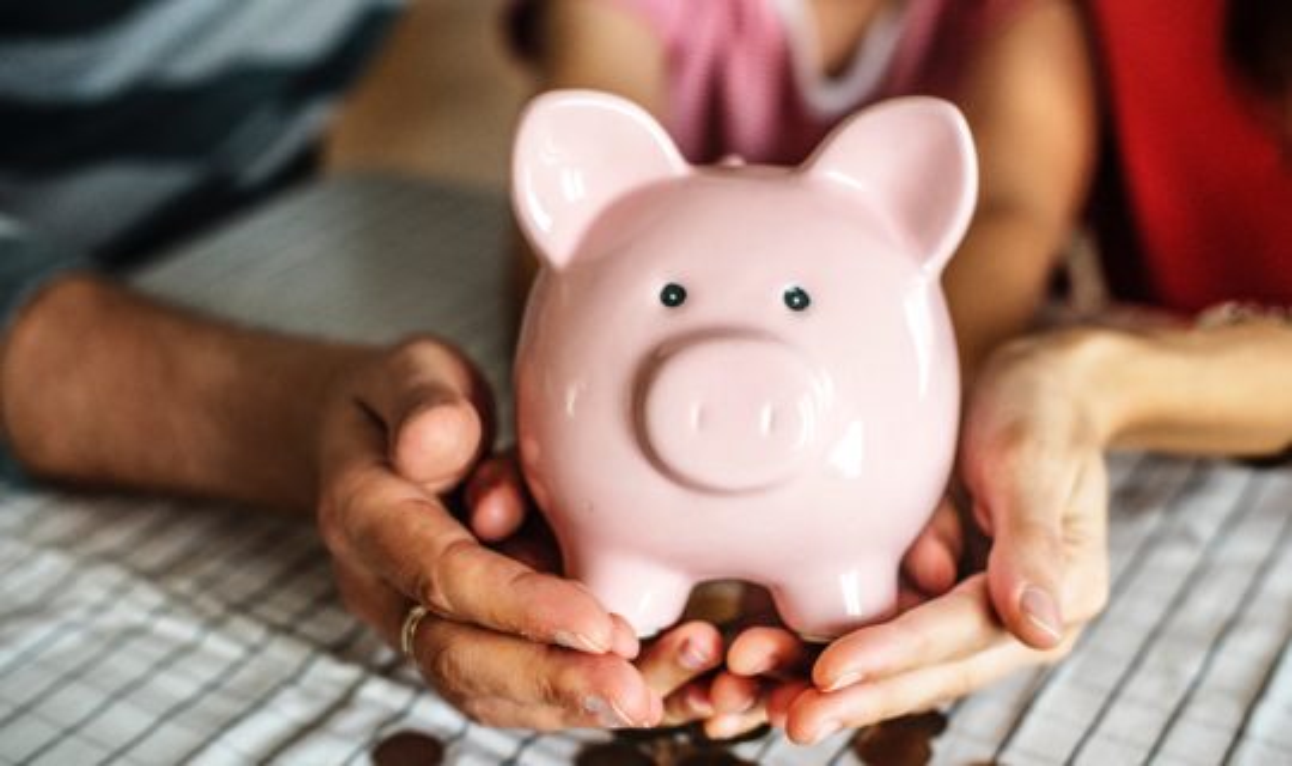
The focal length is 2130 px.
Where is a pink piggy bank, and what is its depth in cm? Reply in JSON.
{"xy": [738, 355], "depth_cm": 50.8}
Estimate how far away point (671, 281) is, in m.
0.525
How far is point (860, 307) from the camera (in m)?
0.525
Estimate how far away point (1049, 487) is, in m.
0.560
